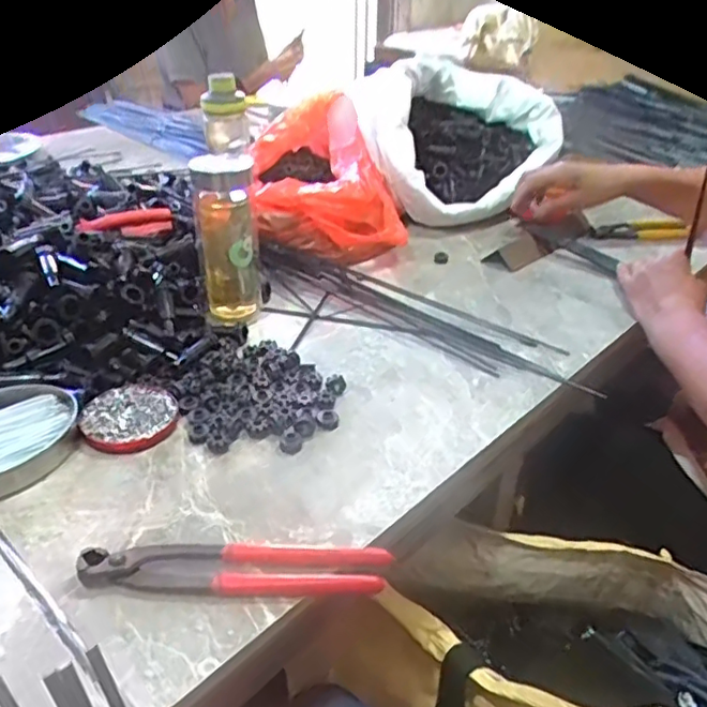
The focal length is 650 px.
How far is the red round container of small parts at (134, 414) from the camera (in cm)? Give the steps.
Edges: (78, 418), (178, 418)
Physical span parallel to the image plane ~ 8.9 cm
Span in pixels = 178 - 78 = 100 px
Depth = focal length * physical span / span in pixels = 650 * 8.9 / 100 = 57.9 cm
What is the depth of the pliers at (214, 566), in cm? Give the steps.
Edges: (75, 566), (387, 566)
Physical span parallel to the image plane ~ 21.1 cm
Span in pixels = 387 - 75 = 312 px
Depth = focal length * physical span / span in pixels = 650 * 21.1 / 312 = 44.0 cm
